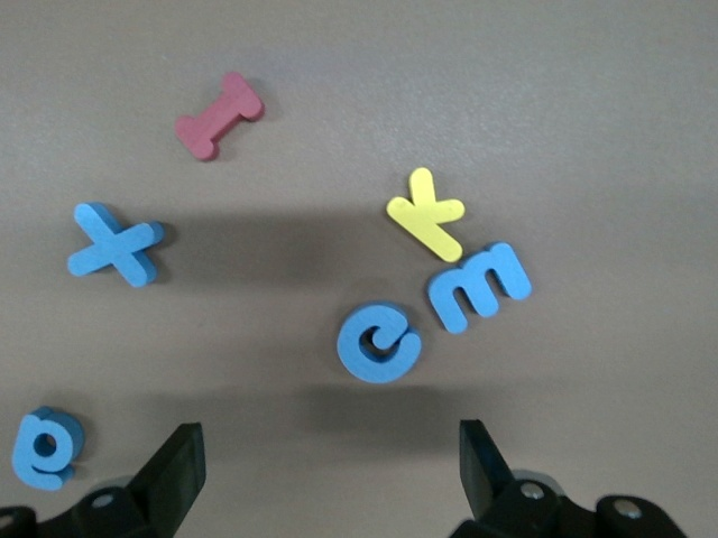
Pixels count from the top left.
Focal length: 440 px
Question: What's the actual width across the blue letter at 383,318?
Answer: roughly 3.0 cm

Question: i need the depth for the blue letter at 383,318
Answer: roughly 16.9 cm

